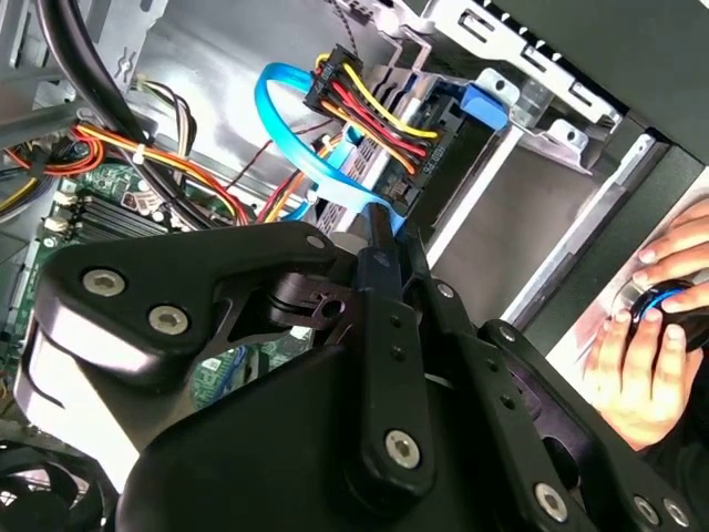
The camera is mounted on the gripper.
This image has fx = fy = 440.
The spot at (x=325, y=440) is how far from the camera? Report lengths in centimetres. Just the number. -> 6.8
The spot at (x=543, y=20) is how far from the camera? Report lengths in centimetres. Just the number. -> 13.6
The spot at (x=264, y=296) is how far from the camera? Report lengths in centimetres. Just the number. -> 10.9
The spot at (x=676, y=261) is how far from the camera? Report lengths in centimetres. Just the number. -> 36.3
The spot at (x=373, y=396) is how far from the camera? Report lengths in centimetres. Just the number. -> 7.1
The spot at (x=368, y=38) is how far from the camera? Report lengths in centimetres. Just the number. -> 28.5
